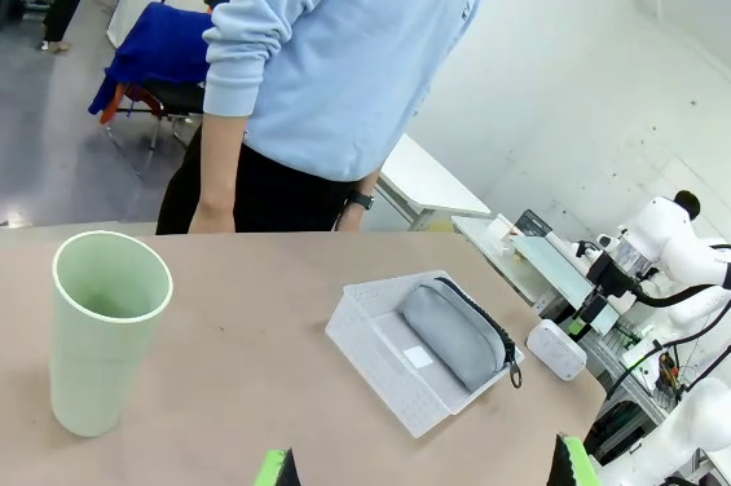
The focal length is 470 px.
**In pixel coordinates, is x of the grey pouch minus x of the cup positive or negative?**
positive

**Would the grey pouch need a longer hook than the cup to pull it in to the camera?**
yes

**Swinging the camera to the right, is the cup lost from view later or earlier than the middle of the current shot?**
earlier

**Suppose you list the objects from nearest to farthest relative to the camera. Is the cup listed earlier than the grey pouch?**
yes

